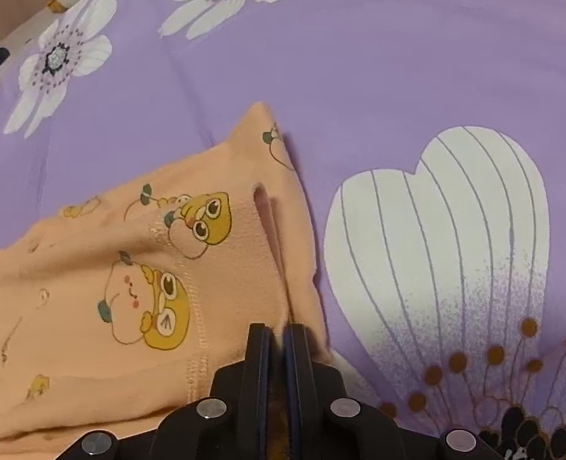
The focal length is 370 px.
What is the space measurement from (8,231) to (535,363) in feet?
1.205

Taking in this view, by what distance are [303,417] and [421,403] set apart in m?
0.041

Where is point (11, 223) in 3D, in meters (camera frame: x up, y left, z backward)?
(0.008, 0.243, -0.272)

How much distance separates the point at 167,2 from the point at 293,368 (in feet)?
1.563

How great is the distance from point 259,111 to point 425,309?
0.107 m

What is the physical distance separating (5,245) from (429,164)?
1.046 ft

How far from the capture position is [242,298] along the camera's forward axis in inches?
4.78

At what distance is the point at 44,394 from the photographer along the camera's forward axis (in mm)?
129

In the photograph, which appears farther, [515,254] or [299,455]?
[515,254]

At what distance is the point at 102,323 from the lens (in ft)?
0.464

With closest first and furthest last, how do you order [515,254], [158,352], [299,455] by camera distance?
[299,455], [515,254], [158,352]

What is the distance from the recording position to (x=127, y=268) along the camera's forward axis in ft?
0.487

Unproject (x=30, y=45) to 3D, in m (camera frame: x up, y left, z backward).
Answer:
(0.326, 0.436, -0.484)

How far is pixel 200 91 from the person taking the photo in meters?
0.243

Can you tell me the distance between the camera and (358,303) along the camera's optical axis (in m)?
0.118

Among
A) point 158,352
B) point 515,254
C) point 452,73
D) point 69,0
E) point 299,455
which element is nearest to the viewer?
point 299,455

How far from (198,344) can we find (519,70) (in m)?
0.188

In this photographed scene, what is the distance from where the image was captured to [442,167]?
0.134m

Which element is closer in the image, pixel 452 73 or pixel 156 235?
pixel 156 235

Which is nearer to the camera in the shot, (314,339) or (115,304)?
(314,339)

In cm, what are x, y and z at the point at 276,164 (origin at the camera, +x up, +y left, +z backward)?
(2.6, 0.3, -14.5)

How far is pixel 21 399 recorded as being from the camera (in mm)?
133

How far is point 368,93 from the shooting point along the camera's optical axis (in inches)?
6.89
